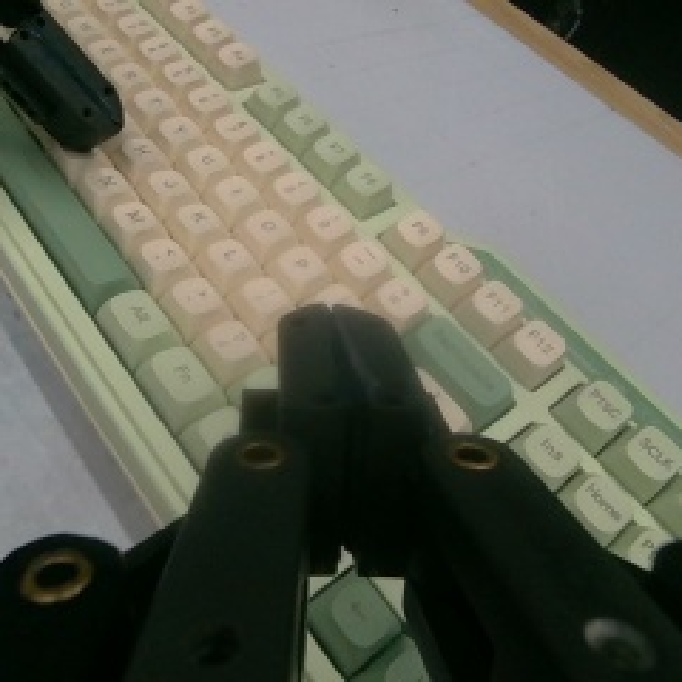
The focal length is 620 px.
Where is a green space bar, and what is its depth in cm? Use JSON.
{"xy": [95, 271], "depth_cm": 18.6}
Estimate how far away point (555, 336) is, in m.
0.198
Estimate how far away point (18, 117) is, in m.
0.225
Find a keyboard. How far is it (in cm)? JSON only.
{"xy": [228, 220], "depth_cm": 21.5}
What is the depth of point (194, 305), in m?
0.185
